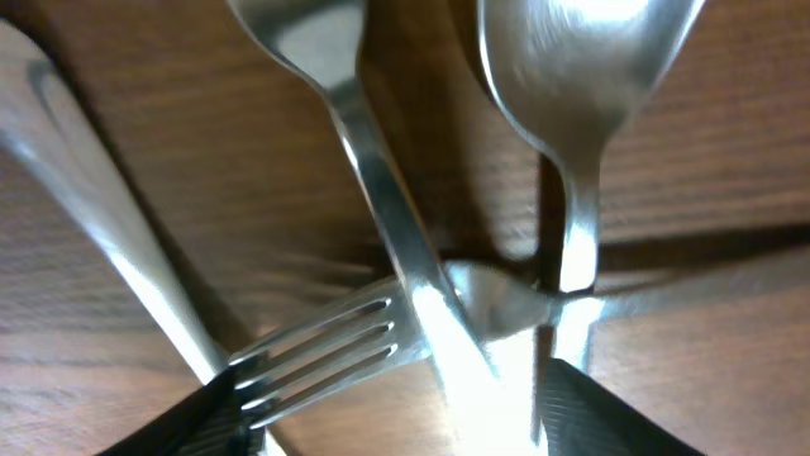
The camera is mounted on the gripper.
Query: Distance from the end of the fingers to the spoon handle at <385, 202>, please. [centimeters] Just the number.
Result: 4.1
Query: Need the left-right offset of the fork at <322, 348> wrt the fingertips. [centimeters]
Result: left 1.8
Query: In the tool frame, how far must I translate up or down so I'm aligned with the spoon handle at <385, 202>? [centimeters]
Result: up 4.0
